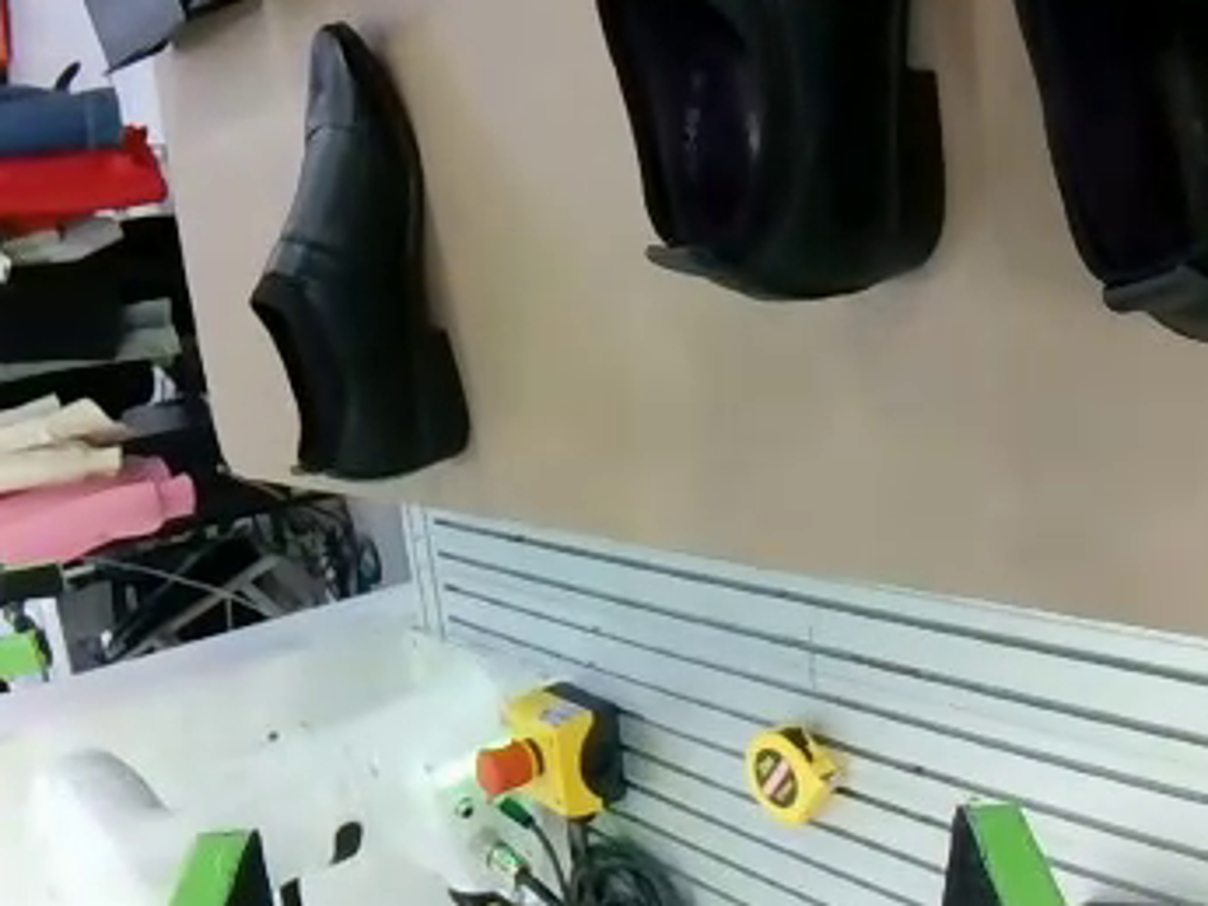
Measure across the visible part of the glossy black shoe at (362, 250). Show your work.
True size: about 9.1 cm
Edges: (267, 269), (422, 239)
Apparent size = sqrt((422 - 267)^2 + (269 - 239)^2) = 158 px
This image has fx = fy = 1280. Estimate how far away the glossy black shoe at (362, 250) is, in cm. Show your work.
Depth = focal length * true size / apparent size = 1280 * 9.1 / 158 = 73.7 cm
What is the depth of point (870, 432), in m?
0.491
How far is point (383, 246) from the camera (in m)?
0.704
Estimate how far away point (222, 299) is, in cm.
103.5
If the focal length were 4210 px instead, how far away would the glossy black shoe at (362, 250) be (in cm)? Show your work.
Depth = focal length * true size / apparent size = 4210 * 9.1 / 158 = 242.5 cm
